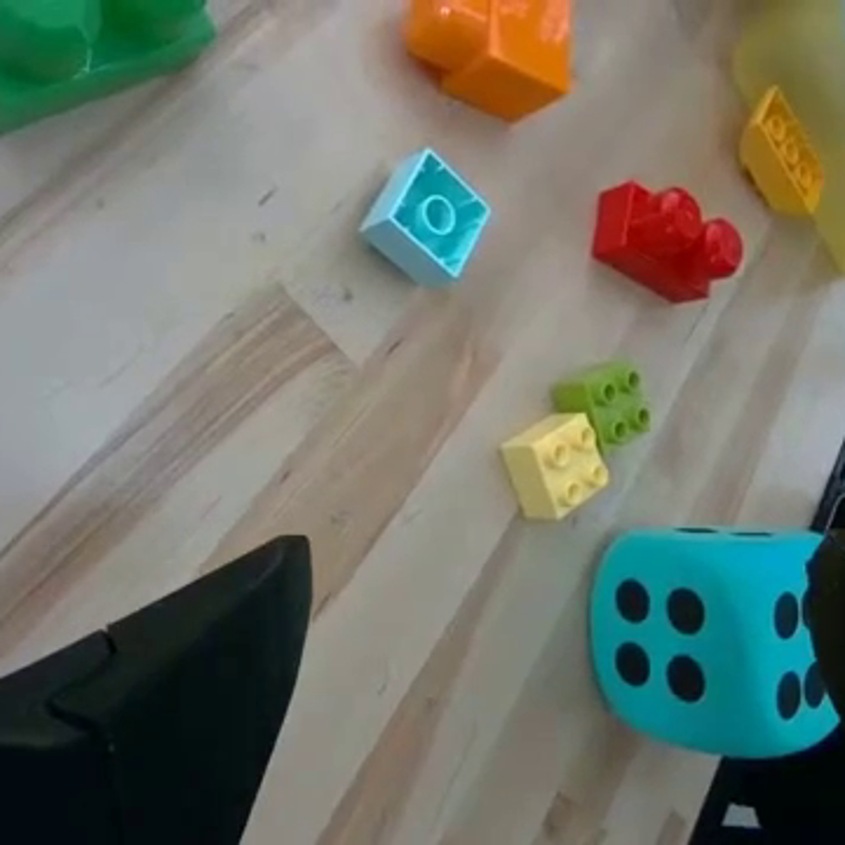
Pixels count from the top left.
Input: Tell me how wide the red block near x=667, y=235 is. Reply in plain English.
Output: I'd say 1.8 inches.
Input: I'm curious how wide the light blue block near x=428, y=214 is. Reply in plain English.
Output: Approximately 1.5 inches.
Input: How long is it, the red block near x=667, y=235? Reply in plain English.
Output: About 2.6 inches.
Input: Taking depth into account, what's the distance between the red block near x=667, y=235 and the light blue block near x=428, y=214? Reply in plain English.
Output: Around 4.4 inches.
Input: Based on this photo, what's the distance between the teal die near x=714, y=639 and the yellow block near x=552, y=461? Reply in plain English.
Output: Roughly 3.4 inches in a straight line.
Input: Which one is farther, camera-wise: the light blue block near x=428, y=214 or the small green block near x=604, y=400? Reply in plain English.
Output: The small green block, it's more distant.
